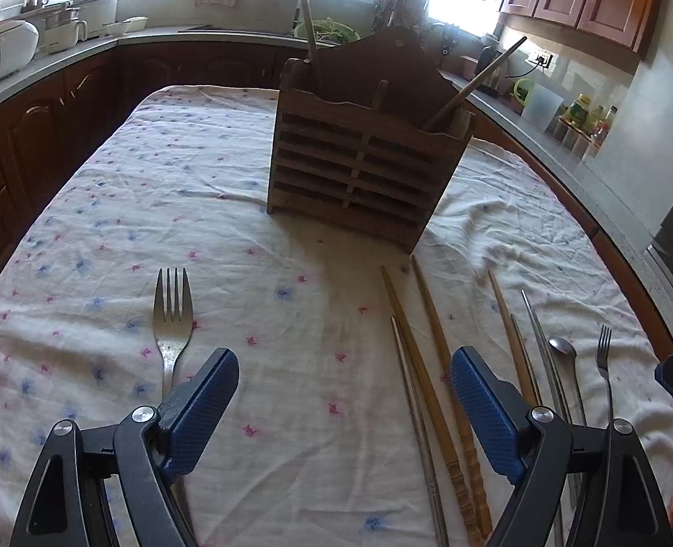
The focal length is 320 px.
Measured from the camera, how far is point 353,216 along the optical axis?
274mm

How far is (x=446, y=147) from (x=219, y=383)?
215 millimetres

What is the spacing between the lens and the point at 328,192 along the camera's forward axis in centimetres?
26.1

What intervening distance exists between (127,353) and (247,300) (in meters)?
0.091

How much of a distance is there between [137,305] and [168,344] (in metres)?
0.040

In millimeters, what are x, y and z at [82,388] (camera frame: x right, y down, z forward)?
(-153, 70, 135)

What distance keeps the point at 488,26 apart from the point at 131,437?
7.536 feet

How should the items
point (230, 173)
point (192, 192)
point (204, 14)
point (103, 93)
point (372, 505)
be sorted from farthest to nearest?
1. point (204, 14)
2. point (103, 93)
3. point (230, 173)
4. point (192, 192)
5. point (372, 505)

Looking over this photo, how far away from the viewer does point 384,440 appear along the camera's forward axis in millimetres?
167

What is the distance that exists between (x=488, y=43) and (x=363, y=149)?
6.449ft

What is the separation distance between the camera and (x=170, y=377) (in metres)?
0.158

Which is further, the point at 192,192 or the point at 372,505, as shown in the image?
the point at 192,192

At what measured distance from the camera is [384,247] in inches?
11.29

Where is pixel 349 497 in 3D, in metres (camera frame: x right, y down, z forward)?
(0.006, 0.121, 0.139)

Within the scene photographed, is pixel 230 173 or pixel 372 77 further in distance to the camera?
pixel 230 173

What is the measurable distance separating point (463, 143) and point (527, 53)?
1812mm

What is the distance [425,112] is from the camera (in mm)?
249

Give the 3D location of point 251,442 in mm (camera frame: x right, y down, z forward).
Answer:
(-46, 92, 150)

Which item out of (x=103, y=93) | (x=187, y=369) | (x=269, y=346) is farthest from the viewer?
(x=103, y=93)

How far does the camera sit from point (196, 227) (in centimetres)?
24.8

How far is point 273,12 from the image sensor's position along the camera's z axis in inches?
47.16

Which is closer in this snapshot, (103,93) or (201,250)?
(201,250)

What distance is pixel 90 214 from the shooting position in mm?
226
